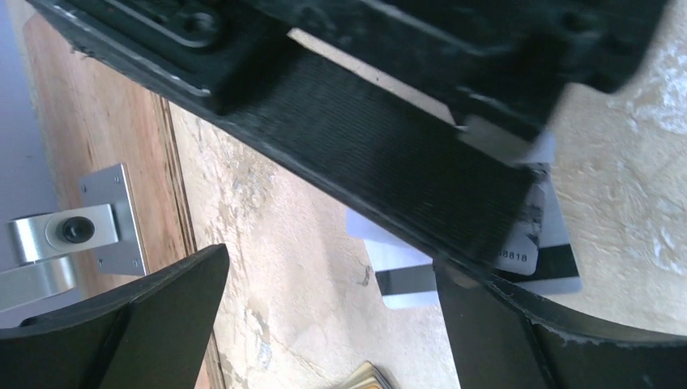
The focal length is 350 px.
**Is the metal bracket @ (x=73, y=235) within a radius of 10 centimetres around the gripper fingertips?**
No

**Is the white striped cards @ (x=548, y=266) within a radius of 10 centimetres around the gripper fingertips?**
Yes

